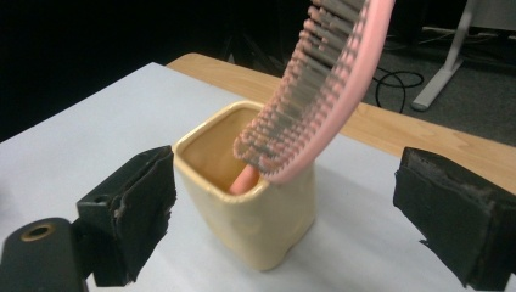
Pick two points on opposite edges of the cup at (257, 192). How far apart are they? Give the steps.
Physical span ≈ 12.6 cm
Edge pixels: (199, 125), (298, 240)
Apparent span = sqrt((298 - 199)^2 + (240 - 125)^2) = 152 px
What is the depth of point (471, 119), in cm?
115.7
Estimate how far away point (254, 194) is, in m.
0.149
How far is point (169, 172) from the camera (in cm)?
8.5
